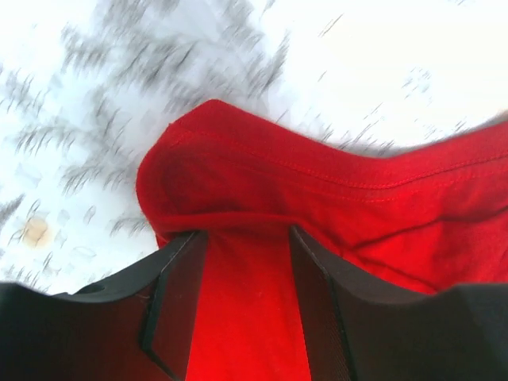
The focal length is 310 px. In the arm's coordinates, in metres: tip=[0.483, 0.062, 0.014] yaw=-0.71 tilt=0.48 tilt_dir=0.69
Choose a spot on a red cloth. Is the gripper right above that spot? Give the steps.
Red cloth: pixel (418, 217)
Spot straight below the gripper: (244, 231)
Error right in the picture ≈ 0.082 m
Error up in the picture ≈ 0.007 m
Picture right, in the arm's axes = (cos(yaw), sin(yaw)) = (cos(-0.71), sin(-0.71)) = (0.758, -0.652)
Picture up, in the arm's axes = (-sin(yaw), cos(yaw)) = (0.652, 0.758)
Move = error right × picture right + error up × picture up = 0.082 × (0.758, -0.652) + 0.007 × (0.652, 0.758) = (0.067, -0.048) m
New position = tip + move = (0.483, 0.062) + (0.067, -0.048) = (0.550, 0.014) m
Distance to move = √(0.067² + (-0.048)²) = 0.082 m
Lined up (within 0.02 m)? 0.082 ≥ 0.02, so no
